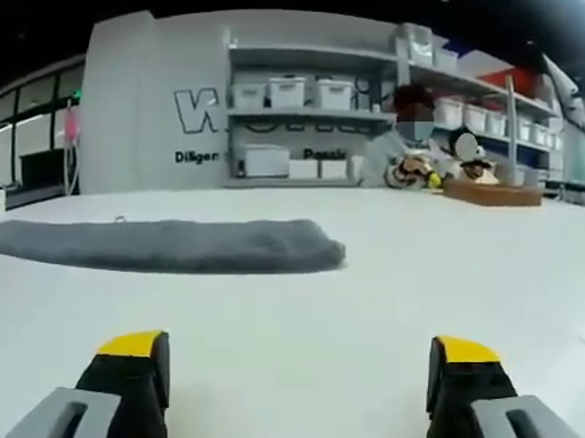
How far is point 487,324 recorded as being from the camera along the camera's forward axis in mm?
161

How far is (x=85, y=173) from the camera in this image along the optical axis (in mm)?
2319

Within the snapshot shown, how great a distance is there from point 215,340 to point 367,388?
0.327 ft

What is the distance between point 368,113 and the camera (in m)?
2.044

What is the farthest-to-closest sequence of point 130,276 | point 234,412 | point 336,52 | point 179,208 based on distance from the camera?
point 336,52 > point 179,208 > point 130,276 > point 234,412

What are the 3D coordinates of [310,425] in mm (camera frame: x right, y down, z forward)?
(8, 95, 101)

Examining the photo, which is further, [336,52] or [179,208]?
[336,52]

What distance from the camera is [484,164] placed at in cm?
94.1

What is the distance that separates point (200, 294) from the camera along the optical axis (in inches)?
8.93

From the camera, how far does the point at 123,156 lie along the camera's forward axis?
2.438 meters

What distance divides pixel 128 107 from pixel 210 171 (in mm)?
1146

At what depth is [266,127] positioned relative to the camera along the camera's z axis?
2626 millimetres

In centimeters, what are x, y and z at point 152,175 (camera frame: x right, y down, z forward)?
(-144.7, -44.1, 258.7)

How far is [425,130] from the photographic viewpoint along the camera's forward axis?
4.151ft

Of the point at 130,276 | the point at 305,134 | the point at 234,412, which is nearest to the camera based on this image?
the point at 234,412

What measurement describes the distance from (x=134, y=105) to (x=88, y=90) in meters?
0.620

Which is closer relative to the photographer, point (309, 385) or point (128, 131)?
point (309, 385)

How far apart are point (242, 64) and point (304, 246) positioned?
2.554 m

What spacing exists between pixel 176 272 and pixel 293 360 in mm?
183

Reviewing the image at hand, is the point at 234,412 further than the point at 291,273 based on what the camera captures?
No

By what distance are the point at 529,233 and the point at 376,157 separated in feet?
3.239

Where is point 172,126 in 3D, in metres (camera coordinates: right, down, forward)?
(-1.222, -0.939, 2.516)

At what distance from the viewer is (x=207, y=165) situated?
8.691 feet
